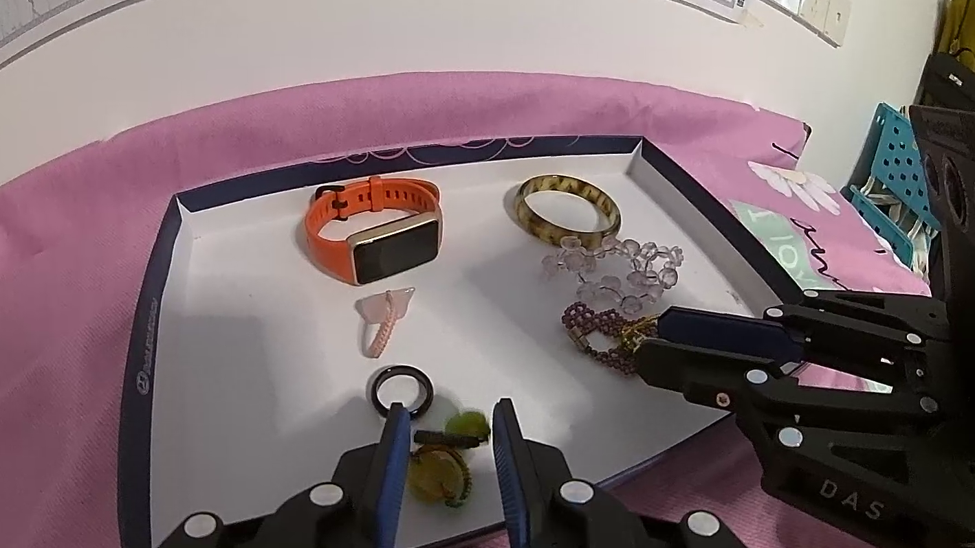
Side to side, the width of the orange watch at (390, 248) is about 6cm.
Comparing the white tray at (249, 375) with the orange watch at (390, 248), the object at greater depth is the orange watch.
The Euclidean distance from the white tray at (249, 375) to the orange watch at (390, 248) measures 8cm.
